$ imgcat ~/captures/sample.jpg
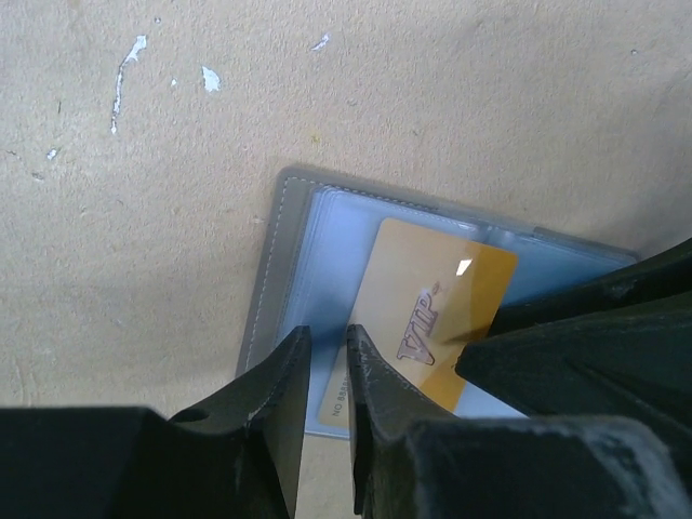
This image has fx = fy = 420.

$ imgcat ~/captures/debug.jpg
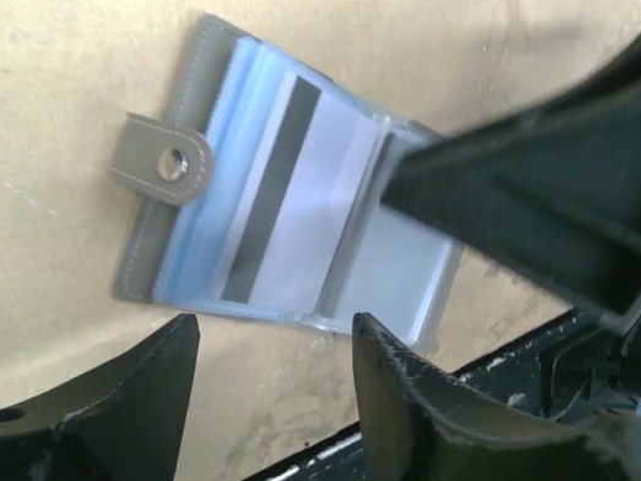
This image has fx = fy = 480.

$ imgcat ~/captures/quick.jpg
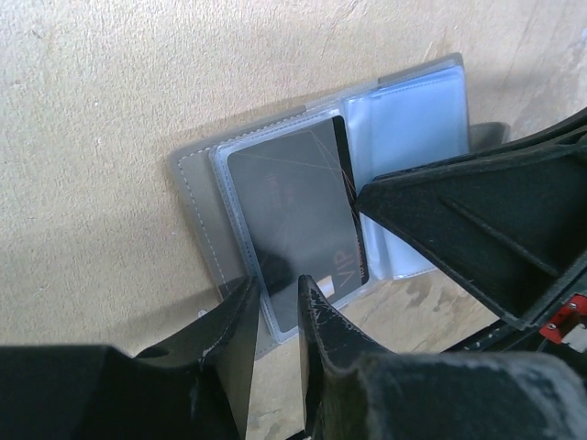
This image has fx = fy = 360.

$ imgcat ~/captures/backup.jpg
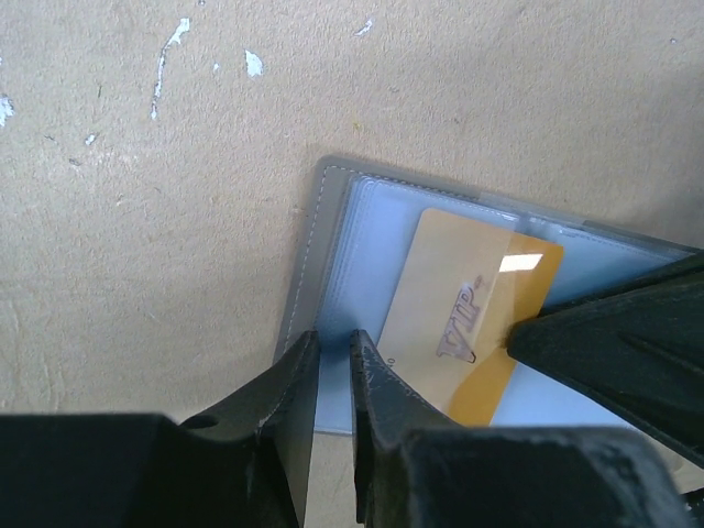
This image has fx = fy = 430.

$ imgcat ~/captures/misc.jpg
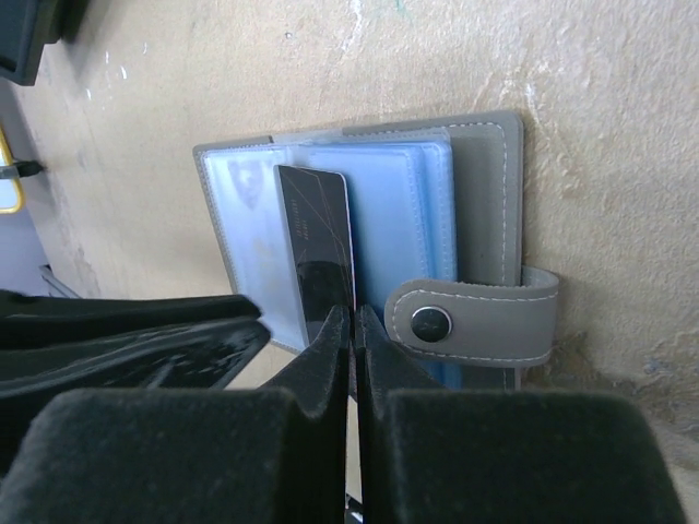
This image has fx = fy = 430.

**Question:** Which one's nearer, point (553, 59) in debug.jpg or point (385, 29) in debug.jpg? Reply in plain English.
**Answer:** Closer: point (385, 29) in debug.jpg

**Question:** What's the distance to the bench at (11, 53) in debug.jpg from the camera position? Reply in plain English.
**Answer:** Close to 138mm.

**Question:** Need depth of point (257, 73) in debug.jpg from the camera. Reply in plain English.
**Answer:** It's 163mm away.

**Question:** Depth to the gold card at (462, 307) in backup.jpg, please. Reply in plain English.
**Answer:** 155mm from the camera.

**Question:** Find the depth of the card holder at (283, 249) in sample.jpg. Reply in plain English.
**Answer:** The card holder at (283, 249) in sample.jpg sits about 151mm away.

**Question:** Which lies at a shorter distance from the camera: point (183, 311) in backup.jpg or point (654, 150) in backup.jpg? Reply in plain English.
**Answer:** Point (183, 311) in backup.jpg is in front.

